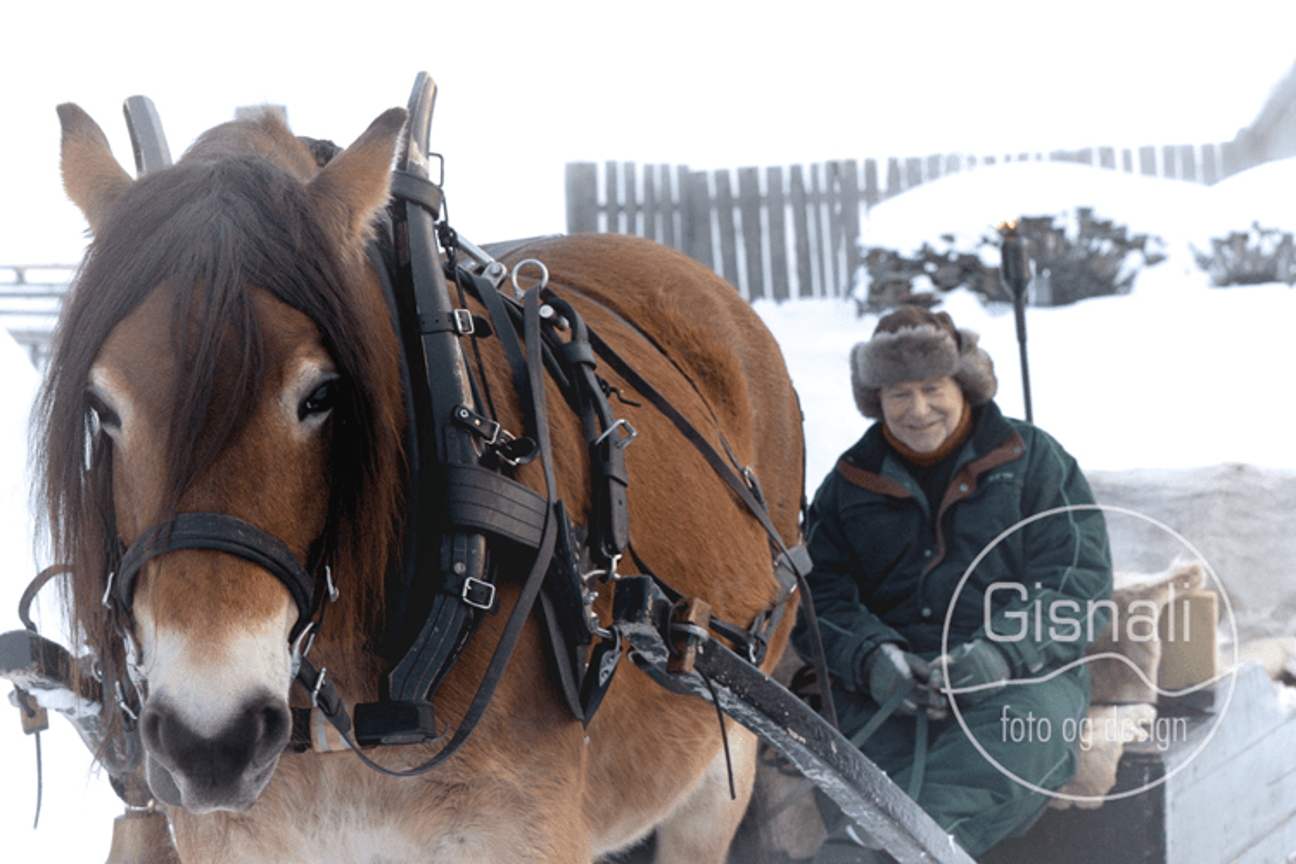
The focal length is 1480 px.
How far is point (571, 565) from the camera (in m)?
1.968
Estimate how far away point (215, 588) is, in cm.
163.6
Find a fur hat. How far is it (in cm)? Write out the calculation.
Location: (920, 358)
Edges: (851, 360), (989, 356)
Apparent span = √((989 - 851)² + (360 - 356)²) = 138 px
Real span ≈ 28.6 cm
Distance from the camera = focal length · real span / apparent span = 1480 · 28.6 / 138 = 306.7 cm
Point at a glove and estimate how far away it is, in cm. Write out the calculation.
Location: (970, 673)
Edges: (930, 681), (1008, 666)
Apparent span = √((1008 - 930)² + (681 - 666)²) = 79 px
Real span ≈ 15.1 cm
Distance from the camera = focal length · real span / apparent span = 1480 · 15.1 / 79 = 282.9 cm
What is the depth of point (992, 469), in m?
2.971
